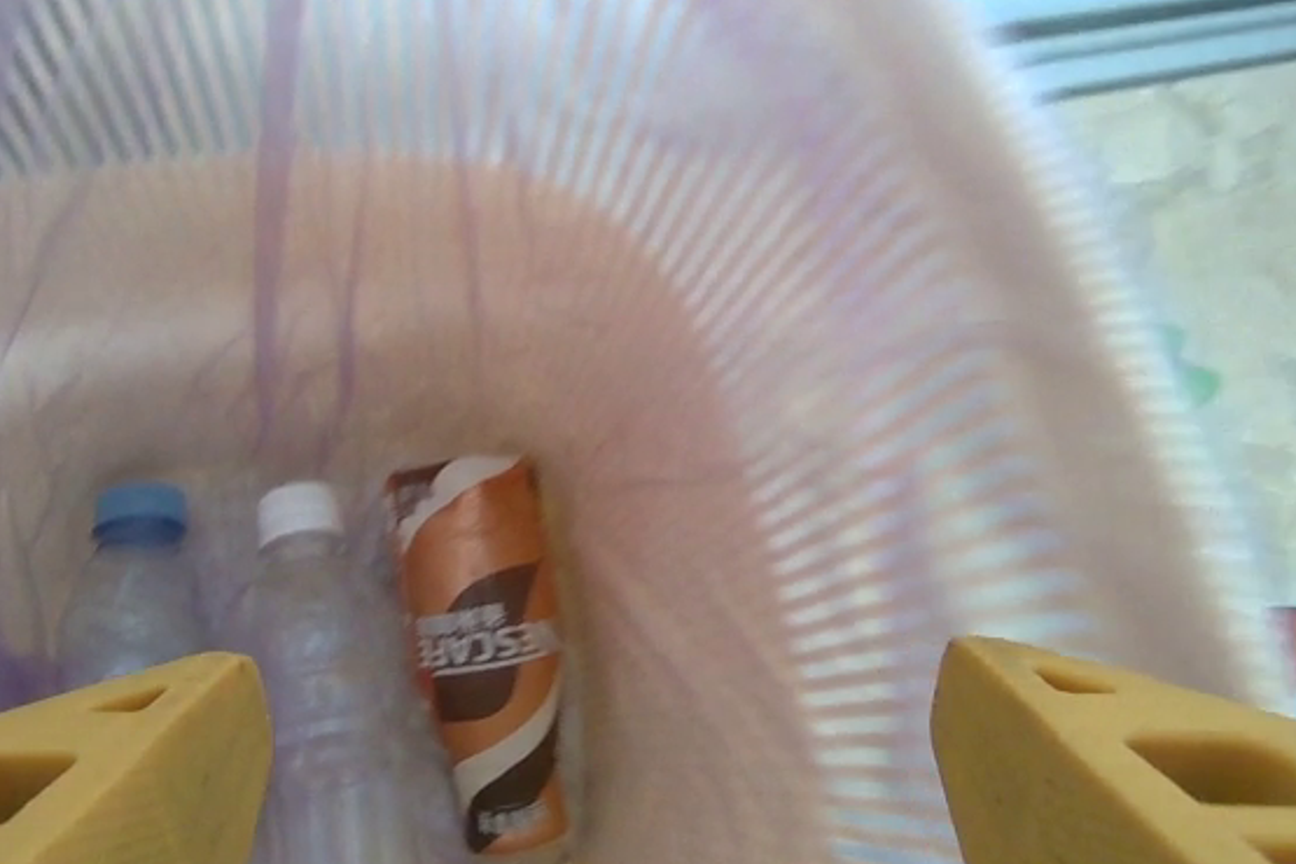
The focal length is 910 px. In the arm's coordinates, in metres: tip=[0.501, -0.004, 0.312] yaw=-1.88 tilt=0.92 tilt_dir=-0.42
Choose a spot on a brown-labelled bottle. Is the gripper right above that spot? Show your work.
Brown-labelled bottle: at (482, 650)
Going straight down, the gripper lands at: (478, 762)
Offset right in the picture ≈ -0.002 m
Offset up in the picture ≈ 0.035 m
Picture right, in the arm's axes = (cos(yaw), sin(yaw)) = (cos(-1.88), sin(-1.88)) = (-0.304, -0.953)
Picture up, in the arm's axes = (-sin(yaw), cos(yaw)) = (0.953, -0.304)
Move = offset right × picture right + offset up × picture up = -0.002 × (-0.304, -0.953) + 0.035 × (0.953, -0.304) = (0.034, -0.009) m
Target = tip + move = (0.501, -0.004) + (0.034, -0.009) = (0.535, -0.013) m
Distance to move = √(0.034² + (-0.009)²) = 0.035 m
Lined up (within 0.02 m)? 0.035 ≥ 0.02, so no
